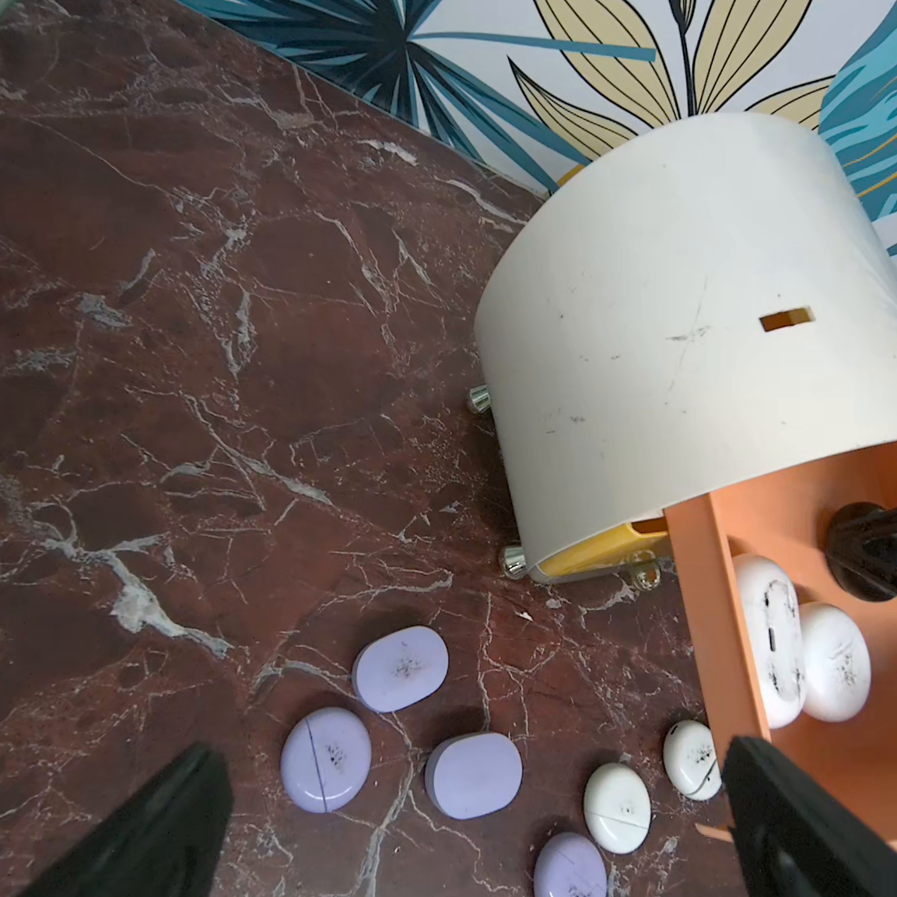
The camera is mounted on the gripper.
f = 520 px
<question>How deep is the lilac case @ [329, 750] relative to the fingertips, in the gripper's pointing direction?
A. 2.7 inches B. 5.2 inches C. 9.9 inches D. 18.9 inches</question>
<answer>B. 5.2 inches</answer>
<question>How much left-right adjustment before the fingers are lined up with the lilac case @ [329, 750]?
A. left 3.2 inches B. right 3.2 inches</question>
<answer>A. left 3.2 inches</answer>
